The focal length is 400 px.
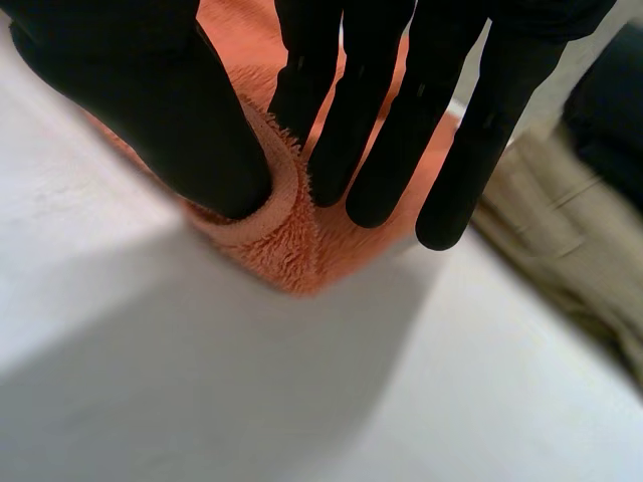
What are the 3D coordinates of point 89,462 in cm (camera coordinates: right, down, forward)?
(-4.4, 4.3, 7.5)

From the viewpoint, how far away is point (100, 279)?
0.105 metres

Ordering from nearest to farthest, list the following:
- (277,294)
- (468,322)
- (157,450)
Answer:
(157,450) → (277,294) → (468,322)

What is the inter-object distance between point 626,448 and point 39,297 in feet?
0.657

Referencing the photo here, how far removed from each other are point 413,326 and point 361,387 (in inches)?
1.53

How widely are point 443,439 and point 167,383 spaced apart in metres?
0.080

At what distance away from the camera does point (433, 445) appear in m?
0.112

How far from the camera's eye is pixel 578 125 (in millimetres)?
171

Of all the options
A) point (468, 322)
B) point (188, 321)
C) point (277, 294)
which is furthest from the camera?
point (468, 322)

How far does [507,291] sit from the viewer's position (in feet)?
0.640

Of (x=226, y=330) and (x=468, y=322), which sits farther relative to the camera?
(x=468, y=322)

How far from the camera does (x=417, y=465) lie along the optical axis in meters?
0.105

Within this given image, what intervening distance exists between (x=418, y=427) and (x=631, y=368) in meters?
0.139

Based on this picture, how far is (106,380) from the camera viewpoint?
0.087 metres

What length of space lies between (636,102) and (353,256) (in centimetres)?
12.2

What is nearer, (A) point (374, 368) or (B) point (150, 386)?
(B) point (150, 386)

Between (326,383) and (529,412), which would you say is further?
(529,412)

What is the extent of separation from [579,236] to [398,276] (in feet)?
0.276

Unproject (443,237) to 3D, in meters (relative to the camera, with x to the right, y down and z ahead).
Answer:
(0.038, 0.000, 0.120)

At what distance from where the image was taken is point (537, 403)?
0.144 metres

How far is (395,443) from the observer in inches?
4.23

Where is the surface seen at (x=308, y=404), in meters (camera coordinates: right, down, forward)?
(-0.002, 0.044, 0.105)

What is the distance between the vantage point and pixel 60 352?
0.087 meters
